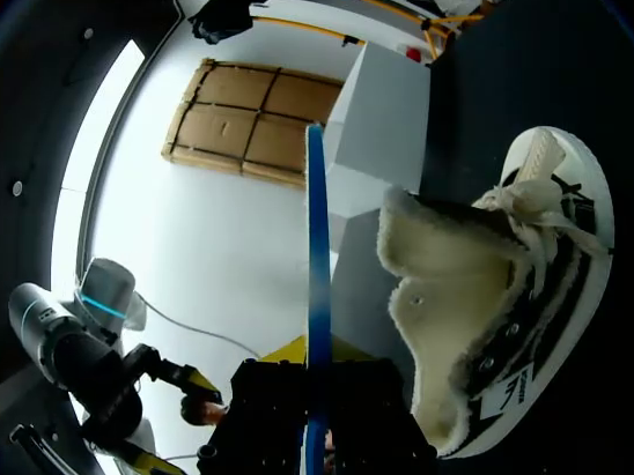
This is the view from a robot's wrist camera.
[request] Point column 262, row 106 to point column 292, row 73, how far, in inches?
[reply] 13.4 inches.
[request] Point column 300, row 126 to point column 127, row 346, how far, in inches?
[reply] 78.4 inches.
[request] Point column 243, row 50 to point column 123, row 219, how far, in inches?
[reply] 61.8 inches.
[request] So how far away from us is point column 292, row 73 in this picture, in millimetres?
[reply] 1391 millimetres.
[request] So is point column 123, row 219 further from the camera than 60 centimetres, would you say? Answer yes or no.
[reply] Yes.
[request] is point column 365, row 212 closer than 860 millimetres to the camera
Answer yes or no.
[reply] Yes.
